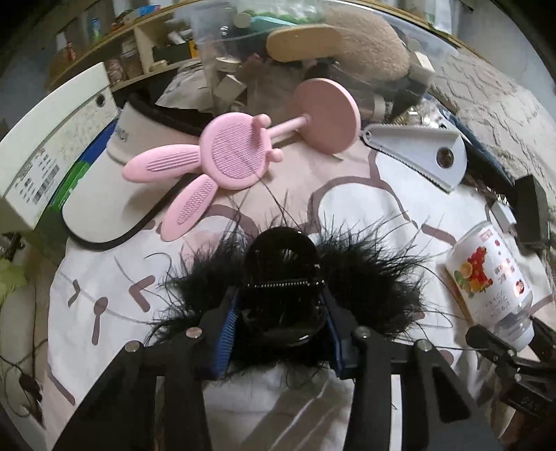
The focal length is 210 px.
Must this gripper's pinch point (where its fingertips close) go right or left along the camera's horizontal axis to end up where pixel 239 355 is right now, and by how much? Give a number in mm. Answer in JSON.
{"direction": "left", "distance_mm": 22}

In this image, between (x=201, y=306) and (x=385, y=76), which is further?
(x=385, y=76)

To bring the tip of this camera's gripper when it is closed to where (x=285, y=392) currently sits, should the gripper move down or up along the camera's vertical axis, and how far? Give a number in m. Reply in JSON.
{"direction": "down", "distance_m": 0.063}

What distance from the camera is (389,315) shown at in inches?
5.03

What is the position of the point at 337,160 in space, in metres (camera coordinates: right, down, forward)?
(0.073, -0.092, 0.236)

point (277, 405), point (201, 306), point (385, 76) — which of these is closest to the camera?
point (277, 405)

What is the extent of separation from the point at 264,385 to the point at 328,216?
145 millimetres

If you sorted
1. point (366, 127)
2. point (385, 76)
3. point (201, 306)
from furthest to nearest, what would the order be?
point (366, 127) → point (385, 76) → point (201, 306)

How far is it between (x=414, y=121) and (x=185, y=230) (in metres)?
0.32

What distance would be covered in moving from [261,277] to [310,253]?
25mm

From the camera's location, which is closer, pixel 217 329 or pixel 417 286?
pixel 217 329

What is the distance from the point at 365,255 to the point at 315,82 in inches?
7.45

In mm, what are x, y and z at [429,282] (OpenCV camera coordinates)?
(132, 38, 146)

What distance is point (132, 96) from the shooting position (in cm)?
13.6

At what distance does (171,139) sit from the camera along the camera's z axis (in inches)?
5.98

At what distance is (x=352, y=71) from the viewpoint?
0.20 m

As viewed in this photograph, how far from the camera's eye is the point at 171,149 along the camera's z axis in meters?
0.15

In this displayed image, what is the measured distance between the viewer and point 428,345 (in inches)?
2.38

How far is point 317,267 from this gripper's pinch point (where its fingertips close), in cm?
4.3

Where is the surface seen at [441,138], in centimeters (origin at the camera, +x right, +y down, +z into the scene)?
(22.7, -13.6, 20.3)

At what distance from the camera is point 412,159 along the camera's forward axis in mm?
235

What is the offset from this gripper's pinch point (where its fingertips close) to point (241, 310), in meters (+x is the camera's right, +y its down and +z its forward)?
(-0.017, 0.001, -0.029)

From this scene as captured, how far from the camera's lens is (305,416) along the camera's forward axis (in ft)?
0.33

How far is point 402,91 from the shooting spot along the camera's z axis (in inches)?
8.76

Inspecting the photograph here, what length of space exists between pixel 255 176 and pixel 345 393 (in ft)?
0.65

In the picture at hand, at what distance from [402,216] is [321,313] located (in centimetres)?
15.0

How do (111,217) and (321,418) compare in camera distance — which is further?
(111,217)
